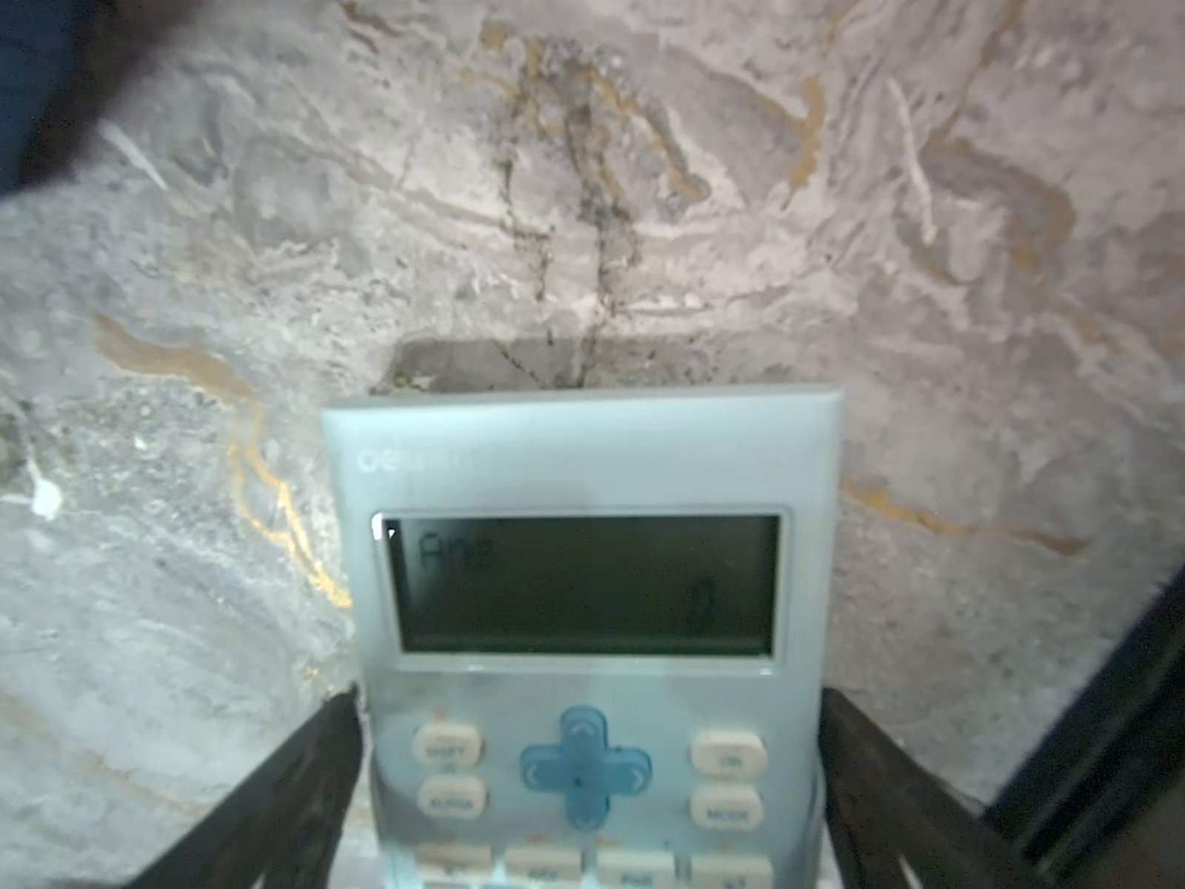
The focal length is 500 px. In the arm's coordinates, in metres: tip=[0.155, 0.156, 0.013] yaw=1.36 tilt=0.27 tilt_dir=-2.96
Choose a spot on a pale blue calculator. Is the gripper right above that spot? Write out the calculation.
Pale blue calculator: pixel (581, 461)
Where the gripper would land: (576, 717)
Offset right in the picture ≈ 0.001 m
Offset up in the picture ≈ 0.051 m
Picture right, in the arm's axes = (cos(yaw), sin(yaw)) = (cos(1.36), sin(1.36)) = (0.209, 0.978)
Picture up, in the arm's axes = (-sin(yaw), cos(yaw)) = (-0.978, 0.209)
Move = offset right × picture right + offset up × picture up = 0.001 × (0.209, 0.978) + 0.051 × (-0.978, 0.209) = (-0.050, 0.012) m
Target = tip + move = (0.155, 0.156) + (-0.050, 0.012) = (0.105, 0.168) m
Length of the move = √((-0.050)² + 0.012²) = 0.051 m
Lined up (within 0.02 m)? 0.051 ≥ 0.02, so no
